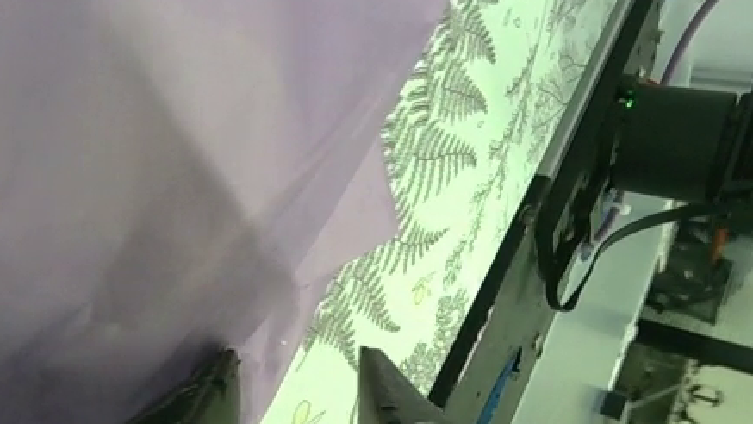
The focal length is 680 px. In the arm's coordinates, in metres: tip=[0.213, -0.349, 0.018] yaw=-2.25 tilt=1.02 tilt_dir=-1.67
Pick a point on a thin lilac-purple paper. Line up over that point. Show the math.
Thin lilac-purple paper: pixel (62, 106)
Spot straight below the gripper: (237, 348)
Gap right in the image ≈ -0.041 m
Gap up in the image ≈ 0.061 m
Image right, in the arm's axes = (cos(yaw), sin(yaw)) = (cos(-2.25), sin(-2.25)) = (-0.628, -0.778)
Image up, in the arm's axes = (-sin(yaw), cos(yaw)) = (0.778, -0.628)
Move = gap right * image right + gap up * image up = -0.041 * (-0.628, -0.778) + 0.061 * (0.778, -0.628) = (0.073, -0.006) m
Goal = tip + move = (0.213, -0.349) + (0.073, -0.006) = (0.286, -0.355) m
Distance to move = sqrt(0.073^2 + (-0.006)^2) = 0.073 m
Already lined up (within 0.02 m)? 0.073 >= 0.02, so no
